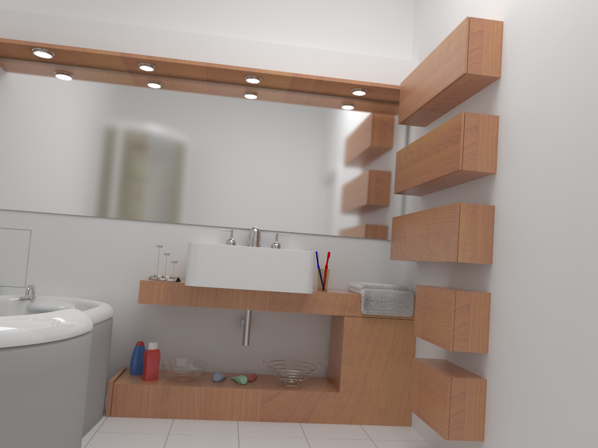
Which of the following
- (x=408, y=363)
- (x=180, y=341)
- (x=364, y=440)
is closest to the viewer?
(x=364, y=440)

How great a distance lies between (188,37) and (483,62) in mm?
1725

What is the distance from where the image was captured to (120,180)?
10.1 ft

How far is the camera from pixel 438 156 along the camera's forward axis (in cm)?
238

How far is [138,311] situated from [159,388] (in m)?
0.54

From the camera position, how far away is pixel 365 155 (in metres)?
3.29

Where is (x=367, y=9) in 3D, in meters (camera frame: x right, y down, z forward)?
(0.45, -1.39, 3.36)

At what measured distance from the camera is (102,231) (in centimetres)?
306

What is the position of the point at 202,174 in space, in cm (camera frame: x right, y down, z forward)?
(-58, -30, 315)

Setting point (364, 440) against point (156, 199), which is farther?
point (156, 199)

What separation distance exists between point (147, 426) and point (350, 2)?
2.78 m

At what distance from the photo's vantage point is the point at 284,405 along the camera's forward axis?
2783 mm

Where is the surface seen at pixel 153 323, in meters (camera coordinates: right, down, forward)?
(-0.86, 0.59, 3.06)

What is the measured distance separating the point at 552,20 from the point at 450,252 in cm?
94

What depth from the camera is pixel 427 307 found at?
2.35 meters

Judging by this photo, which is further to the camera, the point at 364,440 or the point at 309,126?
the point at 309,126

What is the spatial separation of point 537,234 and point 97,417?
7.14 ft

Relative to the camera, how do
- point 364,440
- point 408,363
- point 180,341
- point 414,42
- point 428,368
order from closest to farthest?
1. point 428,368
2. point 364,440
3. point 408,363
4. point 180,341
5. point 414,42

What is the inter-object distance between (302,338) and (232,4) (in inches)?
83.8

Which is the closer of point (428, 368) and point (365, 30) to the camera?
point (428, 368)

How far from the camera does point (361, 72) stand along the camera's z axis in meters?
3.19

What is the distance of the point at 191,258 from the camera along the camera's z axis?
2.59m

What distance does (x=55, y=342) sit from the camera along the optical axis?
1.55m
